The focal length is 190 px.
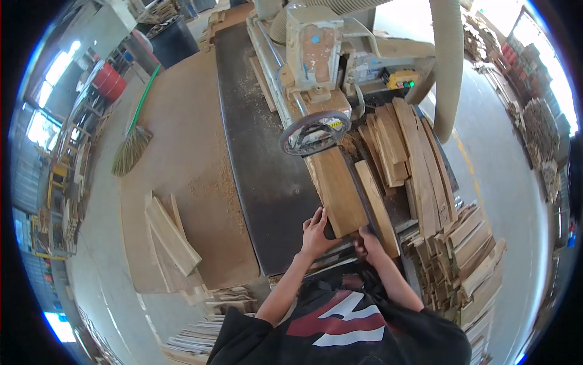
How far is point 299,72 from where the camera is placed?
45.5 cm

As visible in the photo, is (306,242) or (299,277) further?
(306,242)

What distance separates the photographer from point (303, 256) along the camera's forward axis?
1.716ft

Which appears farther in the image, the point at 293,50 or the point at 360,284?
the point at 360,284

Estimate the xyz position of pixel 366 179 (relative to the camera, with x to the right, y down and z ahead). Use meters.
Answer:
(0.228, 0.006, 0.583)

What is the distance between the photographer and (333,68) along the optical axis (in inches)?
18.13

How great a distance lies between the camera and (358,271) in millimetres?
535

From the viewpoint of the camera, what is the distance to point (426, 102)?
5.956 feet

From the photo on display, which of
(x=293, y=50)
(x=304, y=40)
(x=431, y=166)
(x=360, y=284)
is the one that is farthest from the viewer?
(x=431, y=166)

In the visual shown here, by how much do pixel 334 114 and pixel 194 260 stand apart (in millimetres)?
625

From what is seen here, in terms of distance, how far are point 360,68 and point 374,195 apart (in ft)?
1.45

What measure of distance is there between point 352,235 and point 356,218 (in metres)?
0.06

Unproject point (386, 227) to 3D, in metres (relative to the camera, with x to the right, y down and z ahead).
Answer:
(0.283, 0.157, 0.530)

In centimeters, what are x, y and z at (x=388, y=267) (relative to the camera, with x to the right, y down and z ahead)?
(26.7, 25.9, 45.0)

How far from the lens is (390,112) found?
1.953 feet

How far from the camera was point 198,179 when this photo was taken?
27.90 inches

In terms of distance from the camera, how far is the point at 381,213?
54.9cm

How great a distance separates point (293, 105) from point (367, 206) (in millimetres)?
402

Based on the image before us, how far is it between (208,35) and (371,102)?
130.0 centimetres

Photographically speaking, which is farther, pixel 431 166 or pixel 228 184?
pixel 228 184

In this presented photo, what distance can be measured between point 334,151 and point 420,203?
1.142 ft

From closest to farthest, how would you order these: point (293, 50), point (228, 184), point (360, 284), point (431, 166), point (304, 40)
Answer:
1. point (304, 40)
2. point (293, 50)
3. point (360, 284)
4. point (431, 166)
5. point (228, 184)

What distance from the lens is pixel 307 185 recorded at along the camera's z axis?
0.66m
